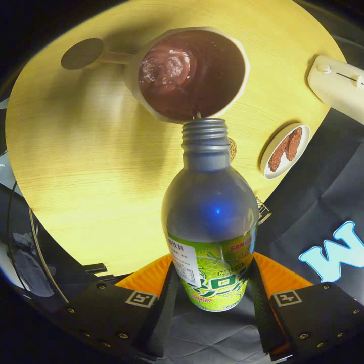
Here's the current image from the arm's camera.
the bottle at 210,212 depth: 78 mm
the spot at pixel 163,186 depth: 305 mm
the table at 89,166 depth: 223 mm
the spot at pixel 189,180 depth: 87 mm
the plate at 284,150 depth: 385 mm
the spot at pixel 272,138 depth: 343 mm
